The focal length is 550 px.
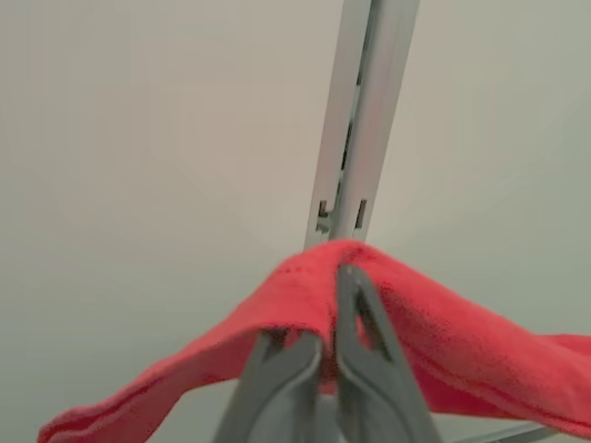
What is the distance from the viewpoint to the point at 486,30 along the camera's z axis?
519 millimetres

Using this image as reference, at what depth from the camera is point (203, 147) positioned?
0.450m

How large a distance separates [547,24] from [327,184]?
0.903 feet

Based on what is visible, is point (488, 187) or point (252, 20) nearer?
point (252, 20)

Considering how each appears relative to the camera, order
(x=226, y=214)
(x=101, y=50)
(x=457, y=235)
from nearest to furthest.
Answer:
(x=101, y=50) < (x=226, y=214) < (x=457, y=235)

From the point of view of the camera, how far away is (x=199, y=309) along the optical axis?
50.3 centimetres

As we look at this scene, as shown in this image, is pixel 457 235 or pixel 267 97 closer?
pixel 267 97

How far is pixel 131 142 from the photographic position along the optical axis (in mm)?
420

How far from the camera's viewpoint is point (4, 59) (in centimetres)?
36.1

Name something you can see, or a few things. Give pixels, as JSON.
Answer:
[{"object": "garment", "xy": [488, 359]}]

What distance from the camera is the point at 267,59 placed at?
450 mm

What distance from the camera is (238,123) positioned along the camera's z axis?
0.458 meters

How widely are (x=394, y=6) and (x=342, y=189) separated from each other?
0.168 metres

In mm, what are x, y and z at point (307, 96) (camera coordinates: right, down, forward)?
(10, -109, 481)

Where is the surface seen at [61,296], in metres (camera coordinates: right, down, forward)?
(-0.188, 0.061, 0.435)

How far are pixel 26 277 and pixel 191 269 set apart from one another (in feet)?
0.436

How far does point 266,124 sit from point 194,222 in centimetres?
10.4

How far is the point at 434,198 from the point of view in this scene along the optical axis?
1.882 ft
